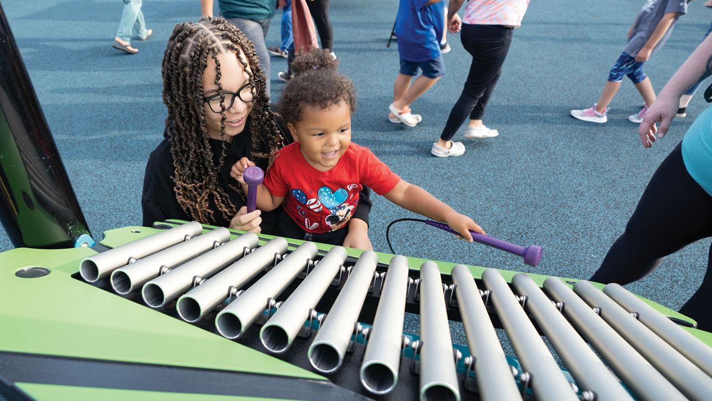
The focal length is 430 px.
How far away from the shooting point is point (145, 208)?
125 cm

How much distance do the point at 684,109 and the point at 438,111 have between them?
194 cm

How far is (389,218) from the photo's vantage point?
2.25 meters

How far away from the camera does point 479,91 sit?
2.54 meters

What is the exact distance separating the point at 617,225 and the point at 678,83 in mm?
1250

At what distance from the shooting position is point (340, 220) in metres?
1.43

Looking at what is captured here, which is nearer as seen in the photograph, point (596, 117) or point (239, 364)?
point (239, 364)

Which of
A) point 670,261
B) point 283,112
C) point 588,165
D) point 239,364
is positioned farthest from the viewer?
point 588,165

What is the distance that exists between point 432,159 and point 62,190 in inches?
83.6

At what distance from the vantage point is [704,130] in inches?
40.3

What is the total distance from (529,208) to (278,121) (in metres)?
1.54

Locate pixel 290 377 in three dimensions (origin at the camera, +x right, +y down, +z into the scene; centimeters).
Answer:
(-9, 23, 57)

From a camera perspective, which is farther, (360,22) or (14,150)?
(360,22)

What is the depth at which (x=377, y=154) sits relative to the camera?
2819mm

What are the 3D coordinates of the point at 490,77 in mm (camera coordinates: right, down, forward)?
(787, -721, 2506)

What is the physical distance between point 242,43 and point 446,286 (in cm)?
82

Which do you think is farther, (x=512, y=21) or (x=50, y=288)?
(x=512, y=21)

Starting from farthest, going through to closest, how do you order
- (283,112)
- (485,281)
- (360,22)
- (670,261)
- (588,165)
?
(360,22)
(588,165)
(670,261)
(283,112)
(485,281)

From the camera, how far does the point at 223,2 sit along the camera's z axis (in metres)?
2.30

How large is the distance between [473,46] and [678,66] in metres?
3.48

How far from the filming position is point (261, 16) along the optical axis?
7.77 ft

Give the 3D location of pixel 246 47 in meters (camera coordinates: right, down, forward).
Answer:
(-0.30, -0.42, 1.17)

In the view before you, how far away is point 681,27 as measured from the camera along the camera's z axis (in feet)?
19.1
